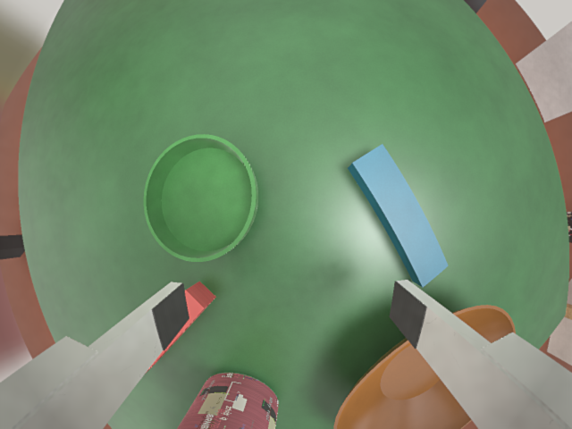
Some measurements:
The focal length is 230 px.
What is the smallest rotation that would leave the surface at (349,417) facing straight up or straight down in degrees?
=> 48
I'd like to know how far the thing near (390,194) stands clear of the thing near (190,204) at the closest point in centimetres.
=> 6
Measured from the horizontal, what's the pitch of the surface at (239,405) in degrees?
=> 90
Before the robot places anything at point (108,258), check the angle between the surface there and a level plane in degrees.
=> 0
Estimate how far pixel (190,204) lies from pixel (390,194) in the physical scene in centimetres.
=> 13
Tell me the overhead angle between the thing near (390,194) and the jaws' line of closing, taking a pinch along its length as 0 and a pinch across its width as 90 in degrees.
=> 58
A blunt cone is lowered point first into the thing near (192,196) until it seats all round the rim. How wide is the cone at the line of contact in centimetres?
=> 8
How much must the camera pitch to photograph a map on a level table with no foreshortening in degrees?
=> 4
